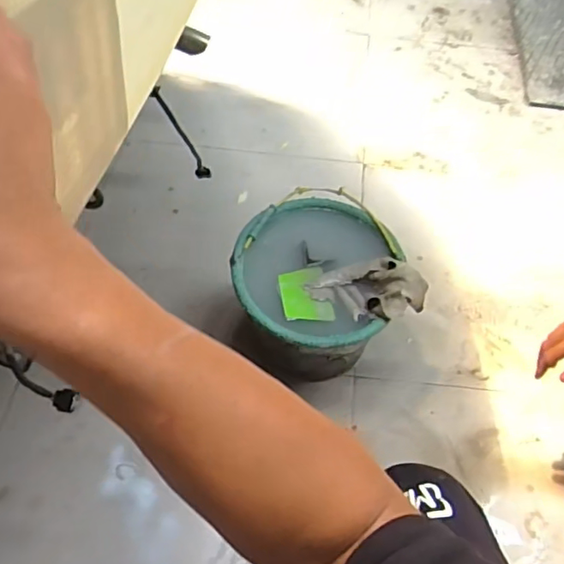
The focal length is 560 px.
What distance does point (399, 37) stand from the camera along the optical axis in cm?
183.2

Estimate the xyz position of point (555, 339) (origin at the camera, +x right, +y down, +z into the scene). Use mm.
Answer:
(384, 80, 774)

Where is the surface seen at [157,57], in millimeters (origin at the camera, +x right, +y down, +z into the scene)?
(-106, -190, 488)

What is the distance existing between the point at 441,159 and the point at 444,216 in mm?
192

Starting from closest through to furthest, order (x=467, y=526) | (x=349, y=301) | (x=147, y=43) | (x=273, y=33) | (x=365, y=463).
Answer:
1. (x=365, y=463)
2. (x=147, y=43)
3. (x=467, y=526)
4. (x=349, y=301)
5. (x=273, y=33)

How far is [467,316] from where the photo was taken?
1137 millimetres

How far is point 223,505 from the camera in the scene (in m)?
0.264

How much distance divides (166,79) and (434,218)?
838 millimetres

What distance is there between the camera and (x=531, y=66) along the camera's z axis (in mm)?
1775

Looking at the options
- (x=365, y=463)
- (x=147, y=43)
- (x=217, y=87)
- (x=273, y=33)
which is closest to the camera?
(x=365, y=463)

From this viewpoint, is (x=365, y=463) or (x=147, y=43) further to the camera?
(x=147, y=43)

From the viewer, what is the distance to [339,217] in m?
1.017

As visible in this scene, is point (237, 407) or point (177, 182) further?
point (177, 182)

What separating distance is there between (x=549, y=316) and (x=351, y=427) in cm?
50.7

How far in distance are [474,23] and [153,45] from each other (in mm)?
1802

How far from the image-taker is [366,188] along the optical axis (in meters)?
1.361

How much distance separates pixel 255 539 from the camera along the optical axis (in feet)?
0.912

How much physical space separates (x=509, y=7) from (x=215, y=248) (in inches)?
61.41

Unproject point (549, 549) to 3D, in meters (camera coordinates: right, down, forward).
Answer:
(0.424, 0.426, 0.866)

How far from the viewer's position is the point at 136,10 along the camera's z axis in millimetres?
426

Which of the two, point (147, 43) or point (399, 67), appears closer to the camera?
point (147, 43)

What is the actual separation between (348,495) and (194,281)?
3.114ft

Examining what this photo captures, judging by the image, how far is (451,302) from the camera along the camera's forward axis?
3.858ft
